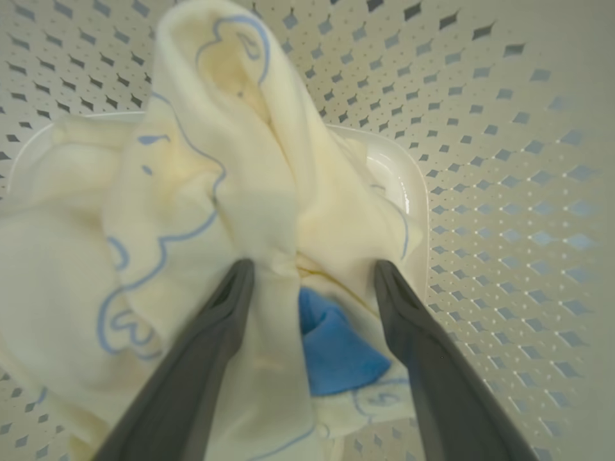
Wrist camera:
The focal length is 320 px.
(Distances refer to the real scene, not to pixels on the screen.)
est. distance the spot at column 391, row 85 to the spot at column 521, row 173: 6.4cm
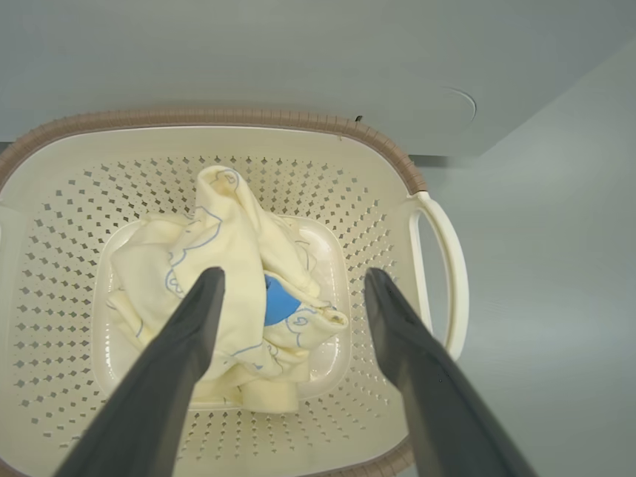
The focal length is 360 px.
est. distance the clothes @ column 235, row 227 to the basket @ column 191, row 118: 8.0cm
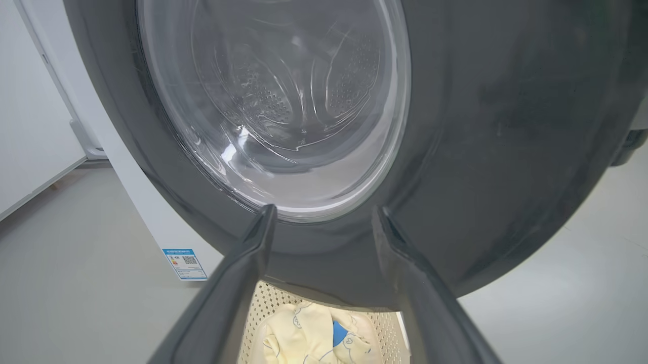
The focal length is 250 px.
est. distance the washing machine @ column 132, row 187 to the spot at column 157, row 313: 30.1cm
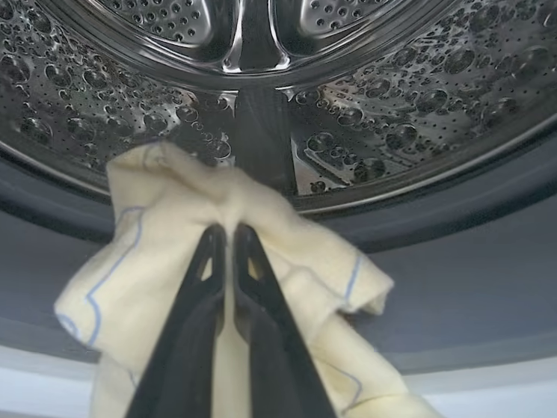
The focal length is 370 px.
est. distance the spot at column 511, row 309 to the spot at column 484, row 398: 8.5cm
